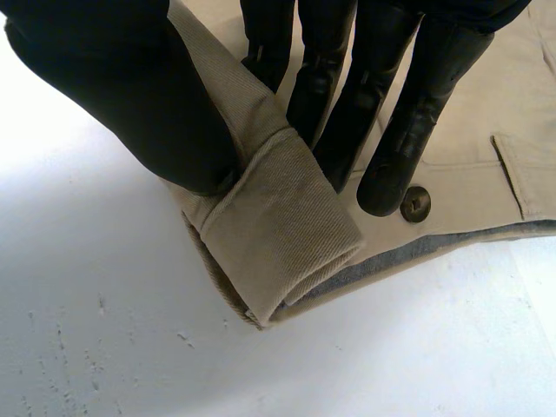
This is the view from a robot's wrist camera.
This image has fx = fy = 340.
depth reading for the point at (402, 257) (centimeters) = 17.6
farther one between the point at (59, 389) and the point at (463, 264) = point at (463, 264)
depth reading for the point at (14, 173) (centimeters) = 12.1
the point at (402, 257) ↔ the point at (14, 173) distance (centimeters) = 17.2
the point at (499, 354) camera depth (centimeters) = 18.6
